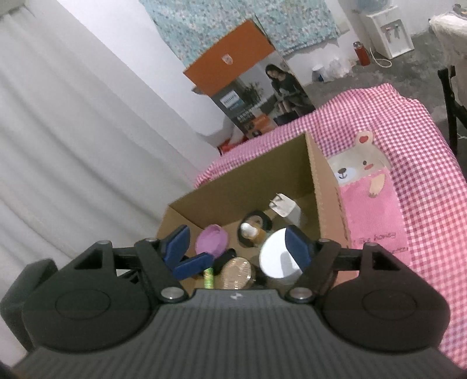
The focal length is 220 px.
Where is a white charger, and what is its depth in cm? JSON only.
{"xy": [287, 210], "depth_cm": 30.2}
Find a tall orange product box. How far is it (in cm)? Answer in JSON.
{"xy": [233, 64], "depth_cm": 98.6}
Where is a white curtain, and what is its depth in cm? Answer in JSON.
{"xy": [73, 131], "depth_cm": 104.1}
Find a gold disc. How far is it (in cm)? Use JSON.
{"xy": [236, 274], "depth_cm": 29.2}
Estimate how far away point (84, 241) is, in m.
0.970
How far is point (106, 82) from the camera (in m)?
1.271
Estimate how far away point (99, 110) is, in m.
1.204
